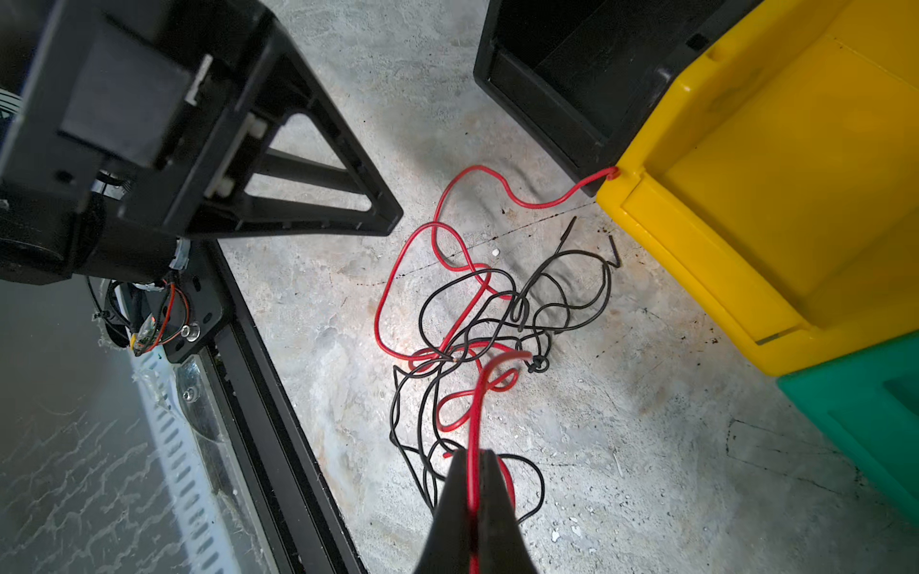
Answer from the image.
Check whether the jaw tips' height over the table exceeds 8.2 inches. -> no
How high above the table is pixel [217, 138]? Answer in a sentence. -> It's 6.2 inches up.
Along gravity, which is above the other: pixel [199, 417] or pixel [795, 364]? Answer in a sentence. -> Pixel [795, 364] is higher.
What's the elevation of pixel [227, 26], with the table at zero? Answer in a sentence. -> Its height is 6.5 inches.
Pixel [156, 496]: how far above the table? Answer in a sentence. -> It's 0.0 inches up.
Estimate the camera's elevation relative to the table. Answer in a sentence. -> It's 8.5 inches up.
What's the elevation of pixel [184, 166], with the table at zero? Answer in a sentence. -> It's 6.2 inches up.
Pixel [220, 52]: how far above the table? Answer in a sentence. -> Its height is 6.4 inches.
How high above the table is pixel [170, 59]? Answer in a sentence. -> Its height is 6.8 inches.
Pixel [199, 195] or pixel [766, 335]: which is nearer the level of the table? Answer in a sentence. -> Pixel [766, 335] is lower.
